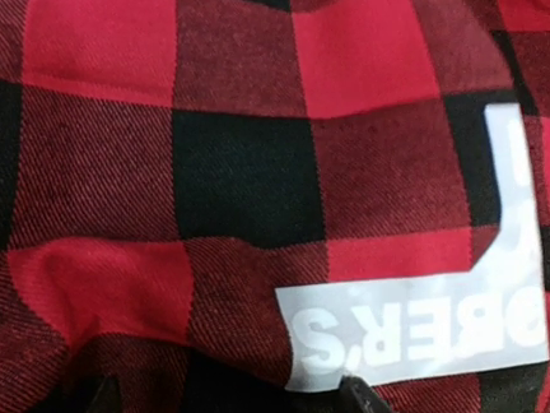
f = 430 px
How far from the camera would you say the point at (396, 59) is in millimetres? No need to be exact. Answer: 109 mm
does the point at (396, 258) exceed 80 mm in distance from the camera Answer: yep
Estimate the real-world distance between the point at (396, 258) and the point at (10, 49). I need it in millimetres. No need to be exact. Answer: 104 mm
